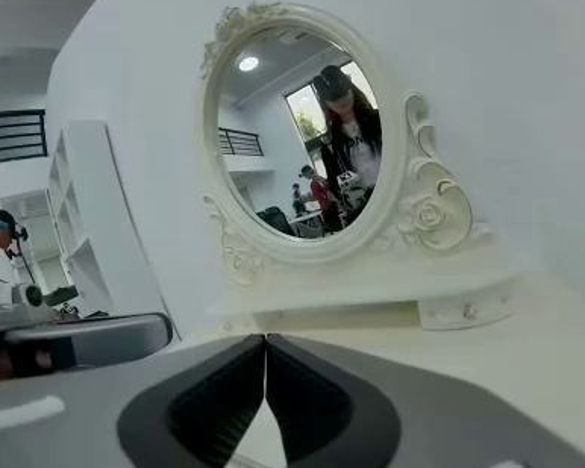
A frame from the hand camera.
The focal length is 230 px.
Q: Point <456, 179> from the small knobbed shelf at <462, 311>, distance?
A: 22.7cm.
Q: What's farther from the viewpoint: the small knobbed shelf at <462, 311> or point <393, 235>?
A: Point <393, 235>.
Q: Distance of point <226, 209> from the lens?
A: 60.2cm.
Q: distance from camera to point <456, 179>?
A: 36.7cm.
